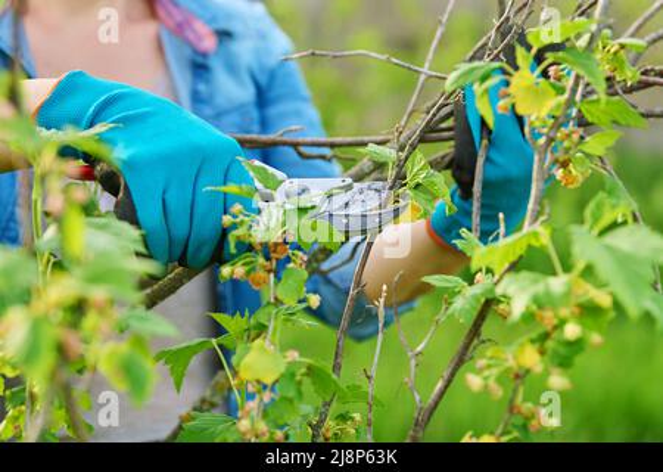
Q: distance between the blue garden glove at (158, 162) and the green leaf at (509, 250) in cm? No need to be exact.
It's about 30 centimetres.
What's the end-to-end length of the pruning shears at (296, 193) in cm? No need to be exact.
19 centimetres end to end.
